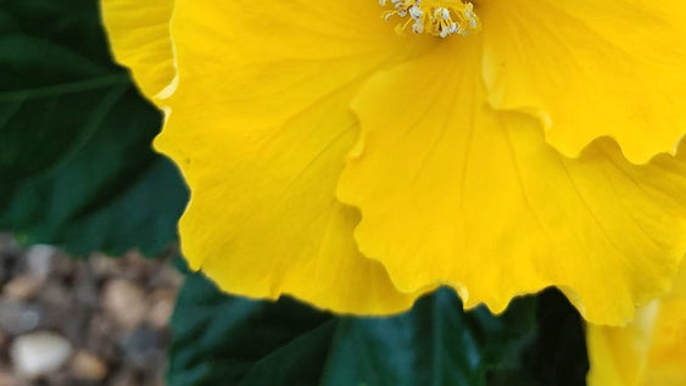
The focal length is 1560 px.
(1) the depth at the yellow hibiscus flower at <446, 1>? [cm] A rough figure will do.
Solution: About 29 cm.
